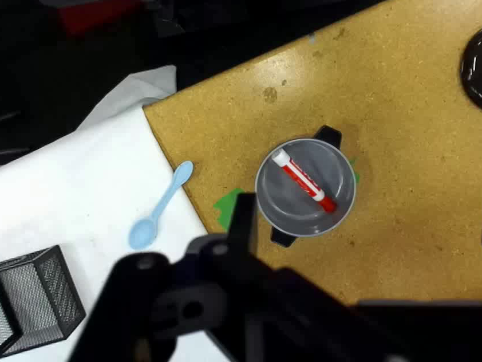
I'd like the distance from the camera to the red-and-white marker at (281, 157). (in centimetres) I'd estimate 50.6 centimetres.
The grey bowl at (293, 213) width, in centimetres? Something like 13.1 centimetres.
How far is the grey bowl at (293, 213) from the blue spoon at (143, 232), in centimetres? About 20.5 centimetres apart.
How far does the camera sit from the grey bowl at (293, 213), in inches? Around 22.7 inches.
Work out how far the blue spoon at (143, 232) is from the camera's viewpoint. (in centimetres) 57.1 centimetres from the camera.
